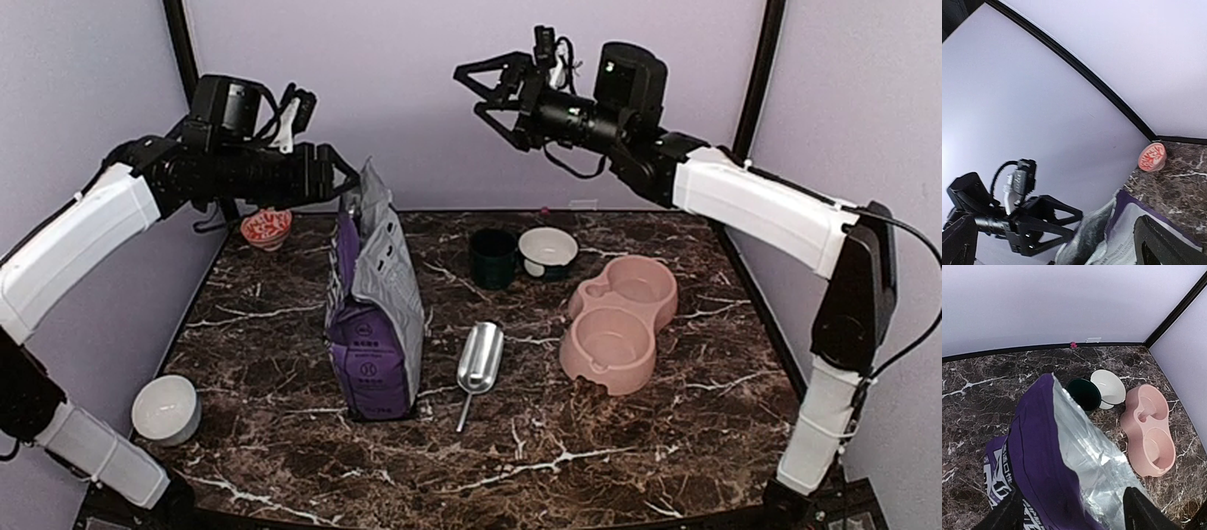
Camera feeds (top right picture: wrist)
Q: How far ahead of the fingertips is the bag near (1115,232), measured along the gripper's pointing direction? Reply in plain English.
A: The fingertips would come level with the bag near (1115,232) after a forward move of 10.0 cm.
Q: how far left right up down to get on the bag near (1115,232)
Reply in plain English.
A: Lining up the fingers on the bag near (1115,232) means moving them 9.1 cm right and 15.7 cm down.
